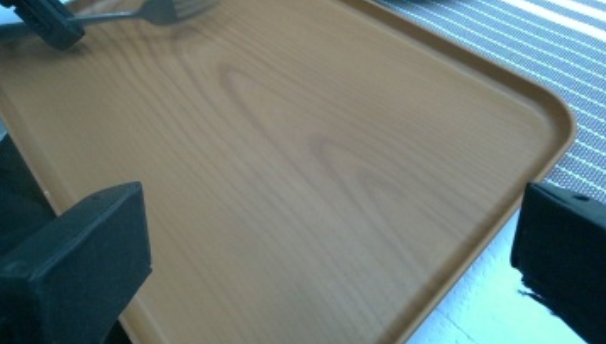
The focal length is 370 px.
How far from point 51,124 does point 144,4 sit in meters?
0.125

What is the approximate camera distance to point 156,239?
0.659 ft

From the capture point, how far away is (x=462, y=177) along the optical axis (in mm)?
210

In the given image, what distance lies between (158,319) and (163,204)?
2.57 inches

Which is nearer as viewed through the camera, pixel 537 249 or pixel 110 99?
pixel 537 249

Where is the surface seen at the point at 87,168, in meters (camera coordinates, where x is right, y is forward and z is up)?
(-0.138, 0.231, 0.002)

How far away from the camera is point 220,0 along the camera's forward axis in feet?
1.066

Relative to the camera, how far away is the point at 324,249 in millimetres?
191

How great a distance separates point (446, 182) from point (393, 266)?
0.060 meters

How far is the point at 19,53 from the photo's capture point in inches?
11.93

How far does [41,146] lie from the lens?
0.244 metres

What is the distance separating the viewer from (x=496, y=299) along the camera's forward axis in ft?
0.576

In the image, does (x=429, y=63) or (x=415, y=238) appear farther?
(x=429, y=63)

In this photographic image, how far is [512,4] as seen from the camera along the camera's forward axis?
0.985ft

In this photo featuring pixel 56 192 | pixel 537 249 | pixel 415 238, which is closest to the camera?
pixel 537 249

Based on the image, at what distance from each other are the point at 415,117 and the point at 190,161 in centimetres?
14.5

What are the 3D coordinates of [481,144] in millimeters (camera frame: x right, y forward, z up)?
(107, 221, 16)

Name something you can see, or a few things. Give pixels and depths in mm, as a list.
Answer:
- fork (159, 5): 303 mm
- tray (479, 78): 249 mm
